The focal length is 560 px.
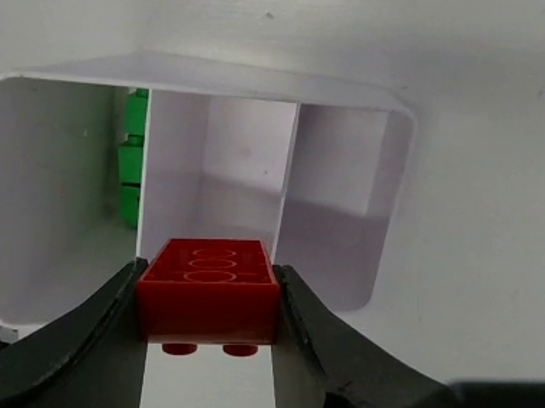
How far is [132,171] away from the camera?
28.1cm

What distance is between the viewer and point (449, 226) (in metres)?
0.314

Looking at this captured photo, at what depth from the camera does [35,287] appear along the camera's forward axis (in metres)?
0.221

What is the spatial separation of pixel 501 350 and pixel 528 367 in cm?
2.0

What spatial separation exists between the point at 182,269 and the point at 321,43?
0.183m

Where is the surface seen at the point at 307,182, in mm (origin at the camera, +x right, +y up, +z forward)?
(19, 12, 311)

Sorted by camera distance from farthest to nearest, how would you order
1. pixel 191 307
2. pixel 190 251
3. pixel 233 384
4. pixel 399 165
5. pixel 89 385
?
pixel 233 384, pixel 399 165, pixel 190 251, pixel 191 307, pixel 89 385

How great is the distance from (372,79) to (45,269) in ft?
0.603

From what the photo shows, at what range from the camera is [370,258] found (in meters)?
0.274

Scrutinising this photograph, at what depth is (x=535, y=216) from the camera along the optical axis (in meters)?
0.308

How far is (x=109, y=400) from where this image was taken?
0.314ft

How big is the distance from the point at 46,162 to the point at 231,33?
0.123 metres

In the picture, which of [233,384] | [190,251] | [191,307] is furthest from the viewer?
[233,384]

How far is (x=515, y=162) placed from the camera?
11.81 inches

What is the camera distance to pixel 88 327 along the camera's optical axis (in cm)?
9.6

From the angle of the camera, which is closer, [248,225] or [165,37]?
[165,37]

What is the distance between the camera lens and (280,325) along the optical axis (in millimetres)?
118

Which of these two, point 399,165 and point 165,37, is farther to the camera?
point 165,37

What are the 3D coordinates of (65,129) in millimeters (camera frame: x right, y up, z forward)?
(-88, 32, 232)

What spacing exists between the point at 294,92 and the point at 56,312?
0.416 feet

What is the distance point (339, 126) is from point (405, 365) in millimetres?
225

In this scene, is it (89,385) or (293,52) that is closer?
(89,385)

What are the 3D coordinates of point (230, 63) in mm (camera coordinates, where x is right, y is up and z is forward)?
(-23, 74, 295)
